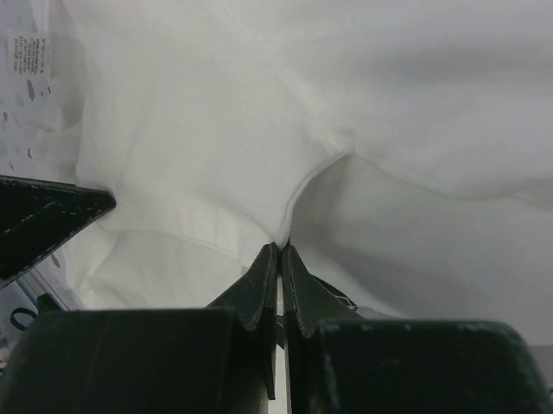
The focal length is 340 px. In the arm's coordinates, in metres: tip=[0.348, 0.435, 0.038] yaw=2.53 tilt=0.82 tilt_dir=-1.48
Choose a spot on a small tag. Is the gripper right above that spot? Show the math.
Small tag: pixel (28, 47)
Where the gripper would land: (298, 242)
Offset right in the picture ~ -0.172 m
Offset up in the picture ~ 0.098 m
Picture right, in the arm's axes = (cos(yaw), sin(yaw)) = (cos(2.53), sin(2.53)) = (-0.819, 0.574)
Picture up, in the arm's axes = (-sin(yaw), cos(yaw)) = (-0.574, -0.819)
Move = offset right * picture right + offset up * picture up = -0.172 * (-0.819, 0.574) + 0.098 * (-0.574, -0.819) = (0.085, -0.179) m
Target = tip + move = (0.348, 0.435) + (0.085, -0.179) = (0.433, 0.256) m
Distance to move = sqrt(0.085**2 + (-0.179)**2) = 0.198 m
Lined up (within 0.02 m)? 0.198 >= 0.02, so no
